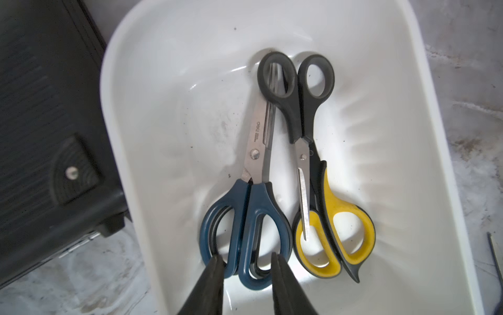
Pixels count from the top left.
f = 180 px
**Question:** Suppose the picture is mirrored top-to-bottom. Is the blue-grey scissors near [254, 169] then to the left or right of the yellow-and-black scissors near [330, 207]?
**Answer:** left

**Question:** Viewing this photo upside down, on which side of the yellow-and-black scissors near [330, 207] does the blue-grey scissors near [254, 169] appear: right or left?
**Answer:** right

